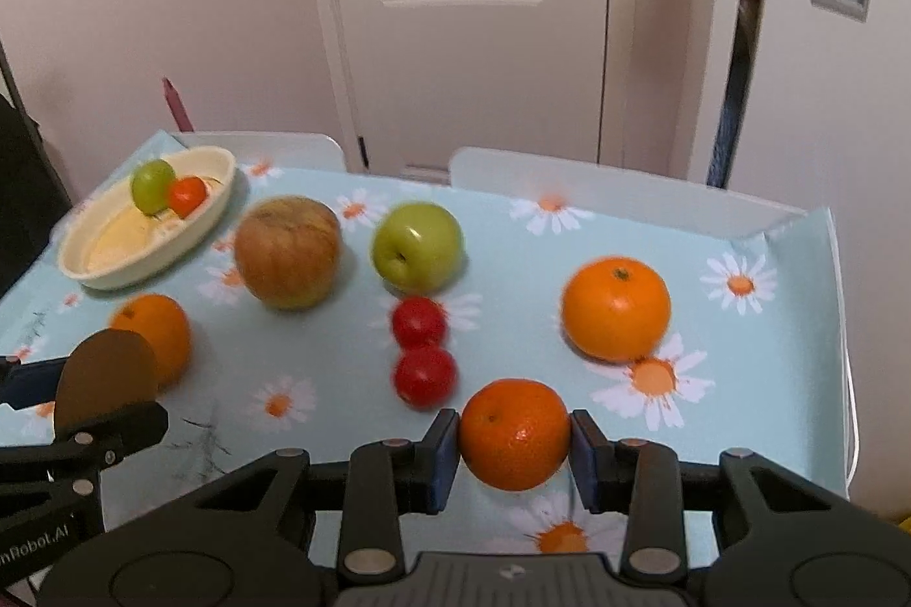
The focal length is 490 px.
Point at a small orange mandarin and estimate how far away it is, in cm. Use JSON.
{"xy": [514, 432], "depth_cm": 12.3}
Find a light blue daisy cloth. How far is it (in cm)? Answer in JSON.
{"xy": [764, 322], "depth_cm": 26.7}
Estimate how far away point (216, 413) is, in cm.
23.3
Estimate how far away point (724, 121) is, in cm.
34.1
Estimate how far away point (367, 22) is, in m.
1.162
